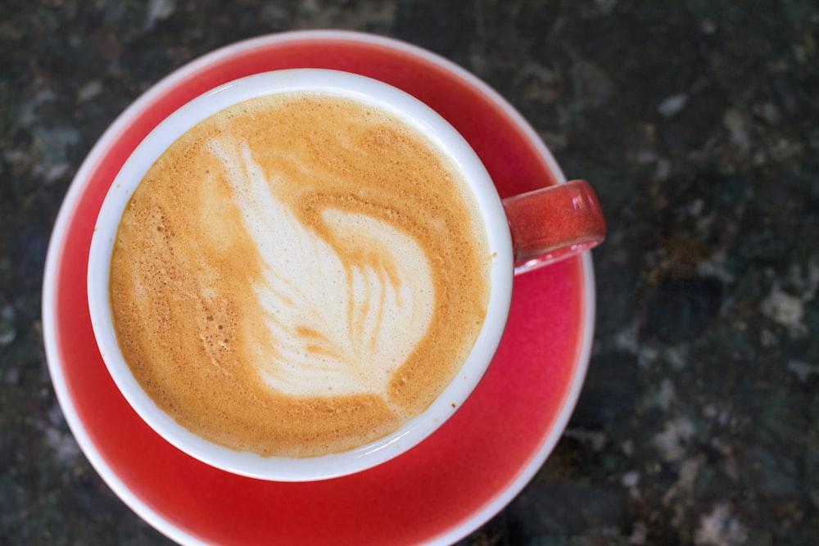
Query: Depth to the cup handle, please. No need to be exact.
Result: 24 centimeters
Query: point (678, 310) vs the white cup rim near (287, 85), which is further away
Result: point (678, 310)
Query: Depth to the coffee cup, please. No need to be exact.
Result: 24 centimeters
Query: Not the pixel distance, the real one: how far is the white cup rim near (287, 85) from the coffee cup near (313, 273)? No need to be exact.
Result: 5 centimeters
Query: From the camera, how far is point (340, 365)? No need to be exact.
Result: 24 centimeters
